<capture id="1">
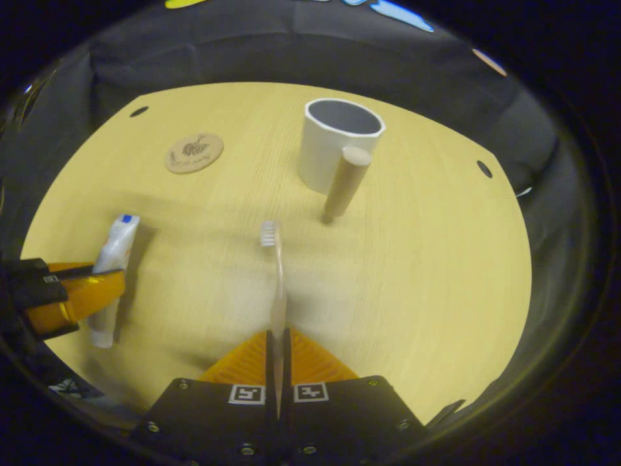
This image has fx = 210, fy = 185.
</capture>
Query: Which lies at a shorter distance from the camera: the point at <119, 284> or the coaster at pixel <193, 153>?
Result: point at <119, 284>
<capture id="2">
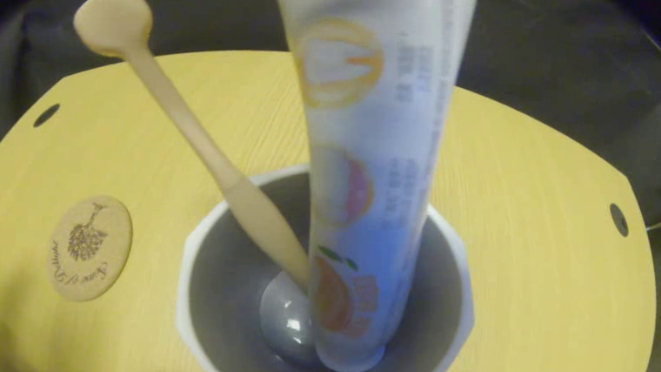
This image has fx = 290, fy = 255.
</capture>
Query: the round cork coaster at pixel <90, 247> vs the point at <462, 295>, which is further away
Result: round cork coaster at pixel <90, 247>
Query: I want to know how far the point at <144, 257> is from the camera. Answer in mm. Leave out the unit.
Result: 152
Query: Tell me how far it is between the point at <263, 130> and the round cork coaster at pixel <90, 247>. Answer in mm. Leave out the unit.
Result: 176
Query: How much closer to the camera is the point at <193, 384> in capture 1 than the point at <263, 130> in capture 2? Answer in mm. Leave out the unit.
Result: 177
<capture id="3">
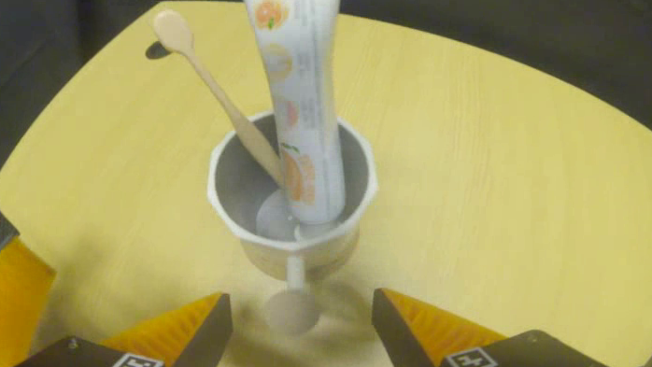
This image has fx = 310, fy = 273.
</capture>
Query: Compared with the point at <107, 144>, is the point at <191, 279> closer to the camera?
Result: Yes
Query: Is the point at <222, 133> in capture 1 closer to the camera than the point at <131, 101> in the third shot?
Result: Yes
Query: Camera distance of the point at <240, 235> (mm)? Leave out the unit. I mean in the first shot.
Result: 207
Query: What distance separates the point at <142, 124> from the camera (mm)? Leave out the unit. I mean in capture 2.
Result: 231
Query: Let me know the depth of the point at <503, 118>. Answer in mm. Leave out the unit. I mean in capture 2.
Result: 302
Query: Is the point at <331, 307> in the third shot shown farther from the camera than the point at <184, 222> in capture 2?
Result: Yes
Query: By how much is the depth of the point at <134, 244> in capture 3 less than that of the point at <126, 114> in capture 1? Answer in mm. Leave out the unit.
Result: 47
